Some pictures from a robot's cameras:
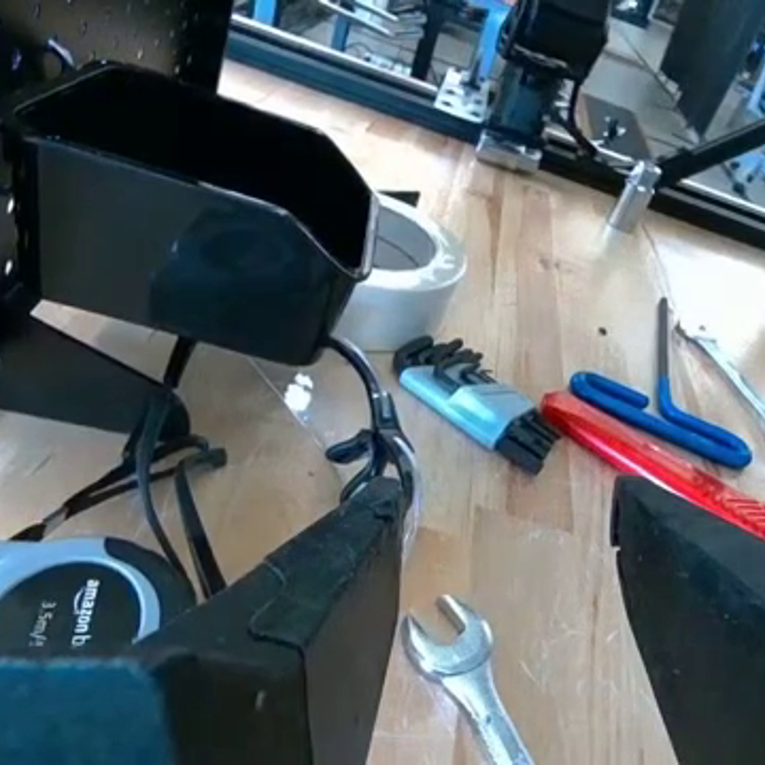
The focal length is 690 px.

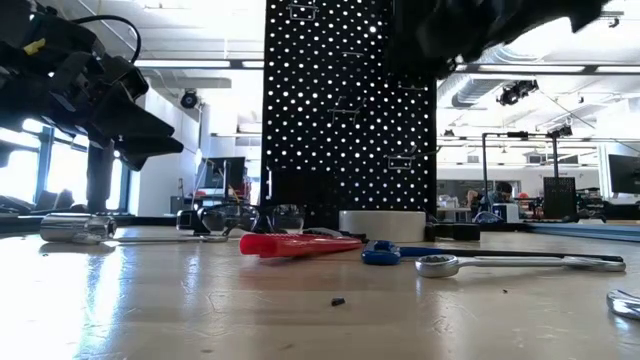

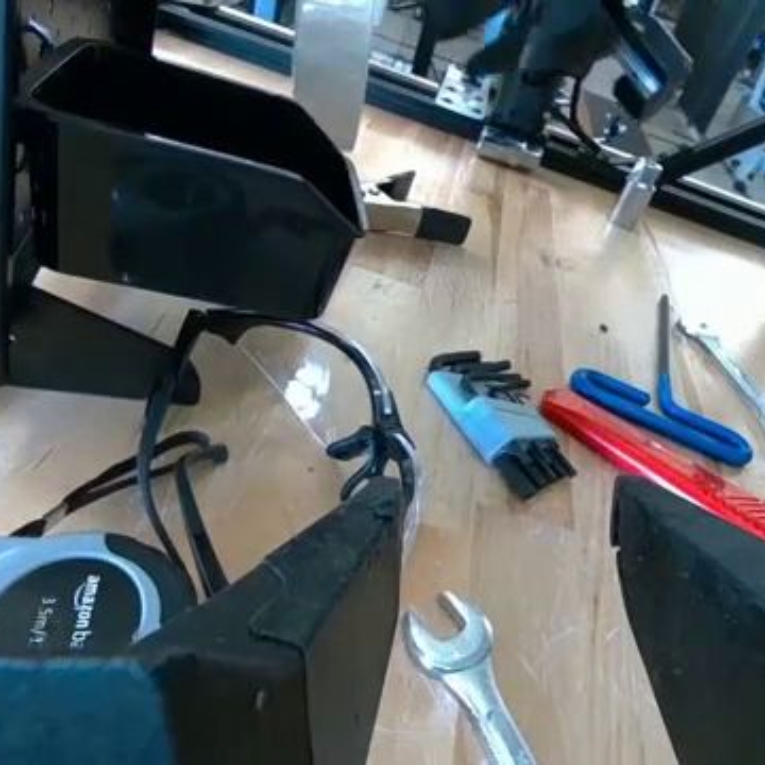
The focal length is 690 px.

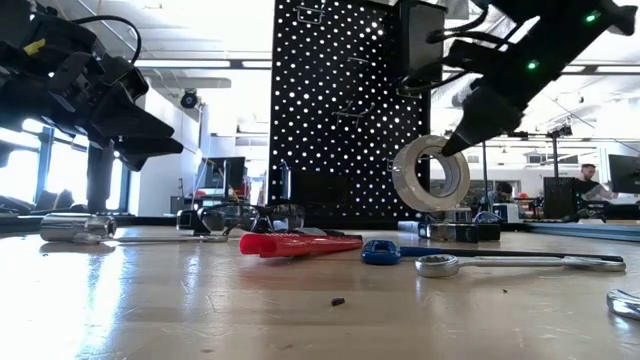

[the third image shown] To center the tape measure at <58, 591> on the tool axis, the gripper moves 10.5 cm to the left and 4.6 cm down.
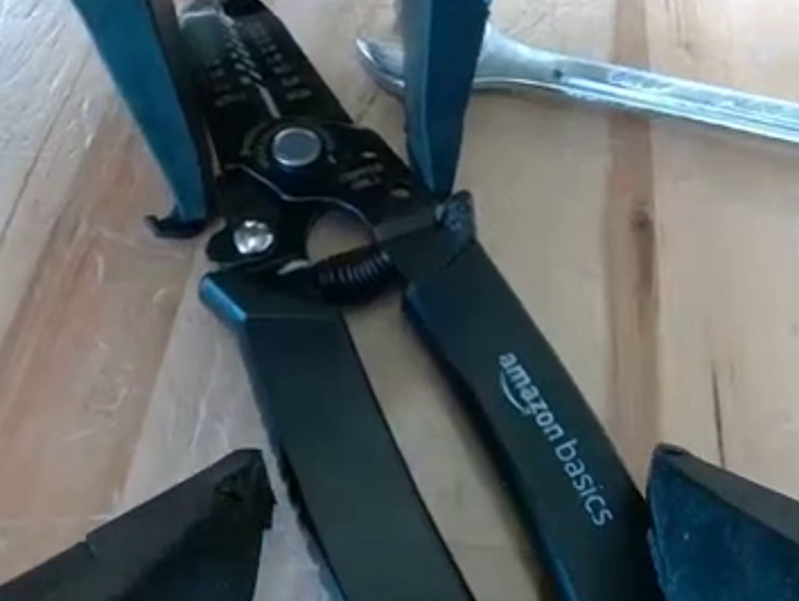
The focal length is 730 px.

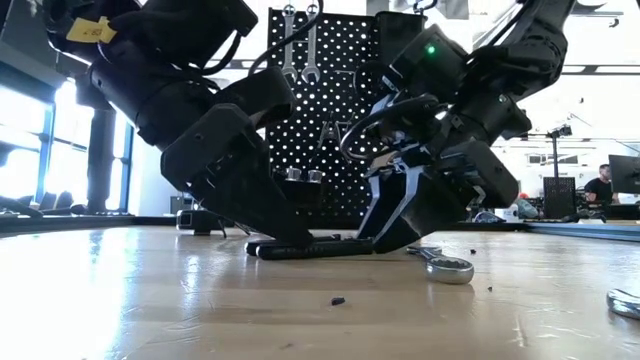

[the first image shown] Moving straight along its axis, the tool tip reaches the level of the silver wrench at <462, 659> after 7.9 cm.
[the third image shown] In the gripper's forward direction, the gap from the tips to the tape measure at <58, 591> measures 4.1 cm.
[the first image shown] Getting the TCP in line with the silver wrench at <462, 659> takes 0.8 cm to the left and 10.0 cm down.
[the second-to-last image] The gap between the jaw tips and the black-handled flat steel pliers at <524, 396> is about 1.6 cm.
